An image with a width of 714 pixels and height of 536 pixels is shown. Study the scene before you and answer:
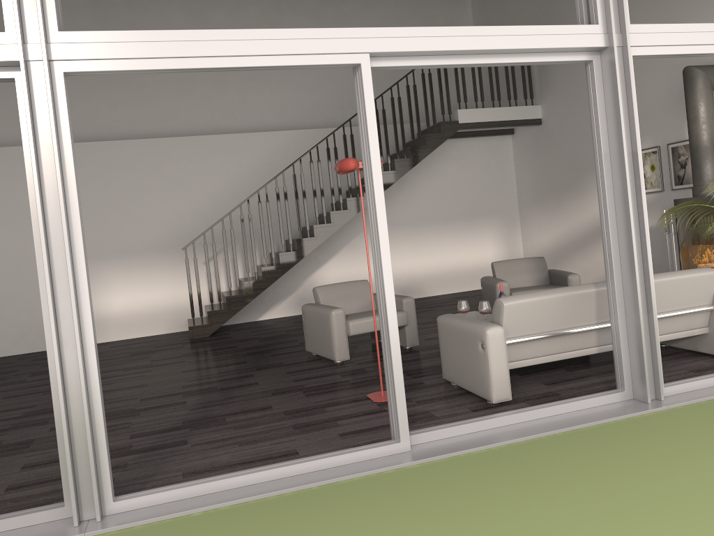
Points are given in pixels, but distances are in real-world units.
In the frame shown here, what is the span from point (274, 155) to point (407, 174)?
7.55 ft

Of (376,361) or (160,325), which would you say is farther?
(160,325)

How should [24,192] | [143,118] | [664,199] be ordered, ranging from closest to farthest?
[664,199] < [24,192] < [143,118]

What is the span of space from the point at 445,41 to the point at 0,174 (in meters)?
7.82

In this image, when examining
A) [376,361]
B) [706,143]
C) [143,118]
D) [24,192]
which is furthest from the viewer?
[143,118]

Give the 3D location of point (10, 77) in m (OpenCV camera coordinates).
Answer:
(-1.66, -0.80, 2.96)

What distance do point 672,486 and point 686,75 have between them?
16.9 ft

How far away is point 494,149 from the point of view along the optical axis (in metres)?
11.1

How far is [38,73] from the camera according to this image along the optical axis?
115 inches

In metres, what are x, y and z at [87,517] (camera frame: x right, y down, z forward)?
(-1.29, 1.31, 2.96)

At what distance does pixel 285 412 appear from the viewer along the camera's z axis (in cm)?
450

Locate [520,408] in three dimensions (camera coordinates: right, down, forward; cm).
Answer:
(106, 107, 402)

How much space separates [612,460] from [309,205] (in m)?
7.56

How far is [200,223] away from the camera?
966 cm

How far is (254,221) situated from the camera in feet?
32.4

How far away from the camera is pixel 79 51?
2966 mm

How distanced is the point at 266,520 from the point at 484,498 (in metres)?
1.00

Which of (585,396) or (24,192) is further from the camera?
(24,192)

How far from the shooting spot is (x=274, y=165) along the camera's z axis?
9980mm

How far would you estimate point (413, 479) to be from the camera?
10.1 feet

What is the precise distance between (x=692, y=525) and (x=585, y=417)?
129 centimetres

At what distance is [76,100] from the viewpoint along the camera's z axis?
10.1 metres

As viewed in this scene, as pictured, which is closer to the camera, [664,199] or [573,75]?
[664,199]
